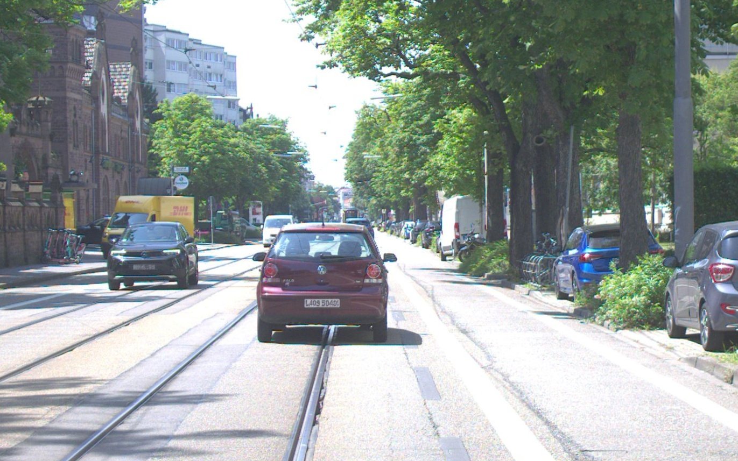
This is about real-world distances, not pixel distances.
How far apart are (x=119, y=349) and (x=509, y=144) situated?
38.2 meters

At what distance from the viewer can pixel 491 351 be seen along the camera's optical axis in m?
20.8

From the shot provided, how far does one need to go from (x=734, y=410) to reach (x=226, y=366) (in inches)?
241

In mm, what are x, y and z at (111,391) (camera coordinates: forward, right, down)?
(16398, -2289, 1423)

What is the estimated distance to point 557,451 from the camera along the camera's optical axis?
12248 millimetres

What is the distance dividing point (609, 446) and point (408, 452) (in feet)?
4.66

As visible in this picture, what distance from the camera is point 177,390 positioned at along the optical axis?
1645 cm

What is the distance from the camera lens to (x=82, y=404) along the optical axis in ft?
50.3

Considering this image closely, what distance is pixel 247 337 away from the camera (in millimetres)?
23679

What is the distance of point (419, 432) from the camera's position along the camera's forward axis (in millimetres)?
13217

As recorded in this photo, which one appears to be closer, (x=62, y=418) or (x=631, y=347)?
(x=62, y=418)

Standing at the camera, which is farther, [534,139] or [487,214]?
[487,214]

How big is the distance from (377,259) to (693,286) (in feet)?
12.2

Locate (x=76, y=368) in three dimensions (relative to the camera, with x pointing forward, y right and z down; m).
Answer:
(18.99, -3.01, 1.41)

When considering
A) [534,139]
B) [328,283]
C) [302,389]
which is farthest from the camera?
[534,139]

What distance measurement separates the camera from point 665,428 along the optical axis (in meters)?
13.6

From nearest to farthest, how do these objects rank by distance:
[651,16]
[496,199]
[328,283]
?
[328,283]
[651,16]
[496,199]

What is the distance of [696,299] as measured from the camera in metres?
23.0

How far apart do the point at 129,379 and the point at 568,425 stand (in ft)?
17.5

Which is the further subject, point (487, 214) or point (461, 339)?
point (487, 214)

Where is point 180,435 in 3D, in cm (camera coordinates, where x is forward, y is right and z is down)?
(1325, -136, 146)

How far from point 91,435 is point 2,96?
1602 inches

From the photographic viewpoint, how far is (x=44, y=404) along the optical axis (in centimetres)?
1535
